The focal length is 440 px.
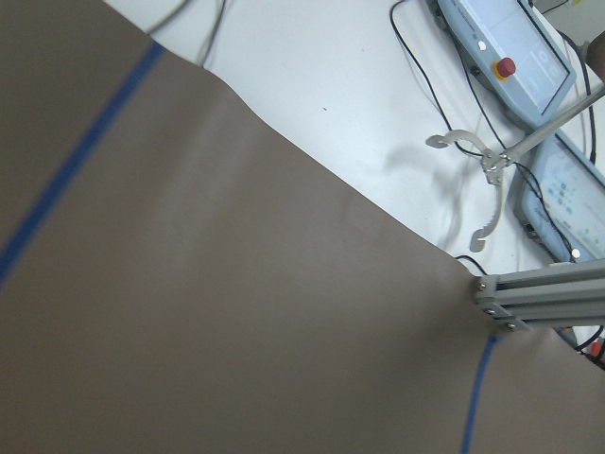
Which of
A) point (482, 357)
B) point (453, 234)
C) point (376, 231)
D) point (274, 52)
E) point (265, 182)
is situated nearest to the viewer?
point (265, 182)

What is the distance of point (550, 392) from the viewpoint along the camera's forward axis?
0.480 m

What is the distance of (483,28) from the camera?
2.285 feet

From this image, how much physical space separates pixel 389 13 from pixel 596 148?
1.603ft

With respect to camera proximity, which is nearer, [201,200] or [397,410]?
[201,200]

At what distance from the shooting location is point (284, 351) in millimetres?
339

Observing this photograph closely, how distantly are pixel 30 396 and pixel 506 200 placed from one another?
639 mm

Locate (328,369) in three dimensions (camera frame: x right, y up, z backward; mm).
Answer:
(21, -114, -355)

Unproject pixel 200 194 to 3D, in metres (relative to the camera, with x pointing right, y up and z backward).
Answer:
(-0.077, 0.026, -0.333)

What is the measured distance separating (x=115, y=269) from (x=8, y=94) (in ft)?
0.433

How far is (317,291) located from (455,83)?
46.5 cm

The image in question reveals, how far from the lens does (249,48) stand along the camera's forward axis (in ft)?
1.637

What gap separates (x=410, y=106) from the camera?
1.998 feet

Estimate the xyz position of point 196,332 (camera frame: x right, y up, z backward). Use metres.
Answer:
(-0.075, -0.073, -0.310)

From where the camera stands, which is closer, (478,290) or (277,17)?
(478,290)

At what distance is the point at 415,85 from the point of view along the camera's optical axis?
2.046ft

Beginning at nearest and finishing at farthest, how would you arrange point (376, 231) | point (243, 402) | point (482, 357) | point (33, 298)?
1. point (33, 298)
2. point (243, 402)
3. point (376, 231)
4. point (482, 357)

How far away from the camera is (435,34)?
2.199 ft

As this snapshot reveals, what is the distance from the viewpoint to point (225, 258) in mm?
332

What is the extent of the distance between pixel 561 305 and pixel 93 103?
423 mm

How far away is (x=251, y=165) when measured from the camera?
35.9cm

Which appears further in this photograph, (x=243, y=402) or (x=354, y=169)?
(x=354, y=169)

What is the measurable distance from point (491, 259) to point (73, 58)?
0.554 meters
